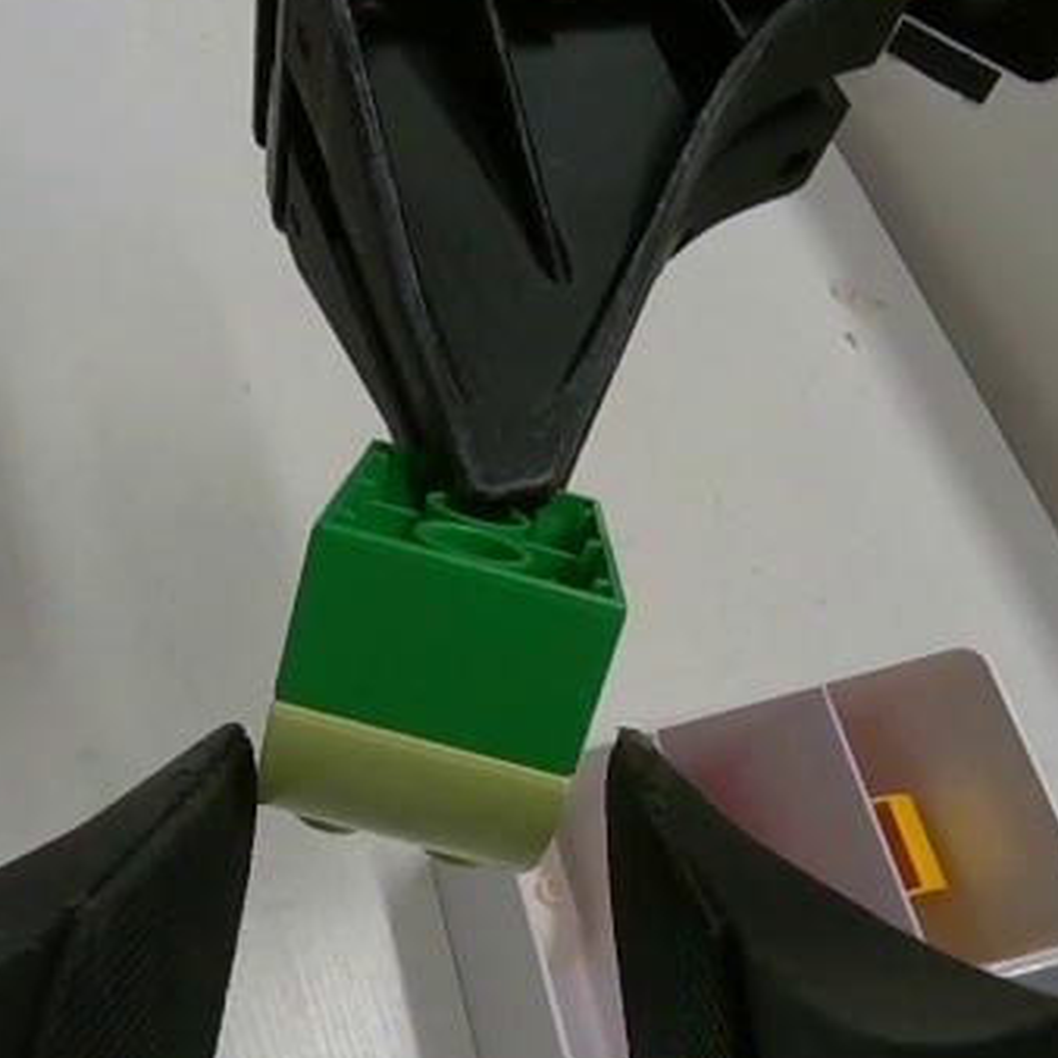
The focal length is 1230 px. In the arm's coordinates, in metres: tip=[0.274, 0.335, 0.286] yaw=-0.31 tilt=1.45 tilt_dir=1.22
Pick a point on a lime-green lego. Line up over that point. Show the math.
Lime-green lego: at (446, 627)
Where the gripper would land: (424, 758)
Offset right in the image ≈ -0.008 m
Offset up in the image ≈ 0.001 m
Image right, in the arm's axes = (cos(yaw), sin(yaw)) = (cos(-0.31), sin(-0.31)) = (0.952, -0.305)
Image up, in the arm's axes = (-sin(yaw), cos(yaw)) = (0.305, 0.952)
Move = offset right × image right + offset up × image up = -0.008 × (0.952, -0.305) + 0.001 × (0.305, 0.952) = (-0.007, 0.003) m
New position = tip + move = (0.274, 0.335) + (-0.007, 0.003) = (0.267, 0.338) m
Distance to move = √((-0.007)² + 0.003²) = 0.008 m
Already lined up (within 0.02 m)? 0.008 < 0.02, so yes
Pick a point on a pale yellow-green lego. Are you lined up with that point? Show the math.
Pale yellow-green lego: at (345, 774)
Where the gripper would land: (424, 758)
Offset right in the image ≈ -0.013 m
Offset up in the image ≈ -0.011 m
Image right, in the arm's axes = (cos(yaw), sin(yaw)) = (cos(-0.31), sin(-0.31)) = (0.952, -0.305)
Image up, in the arm's axes = (-sin(yaw), cos(yaw)) = (0.305, 0.952)
Move = offset right × image right + offset up × image up = -0.013 × (0.952, -0.305) + (-0.011) × (0.305, 0.952) = (-0.016, -0.007) m
New position = tip + move = (0.274, 0.335) + (-0.016, -0.007) = (0.258, 0.328) m
Distance to move = √((-0.016)² + (-0.007)²) = 0.017 m
Lined up (within 0.02 m)? 0.017 < 0.02, so yes
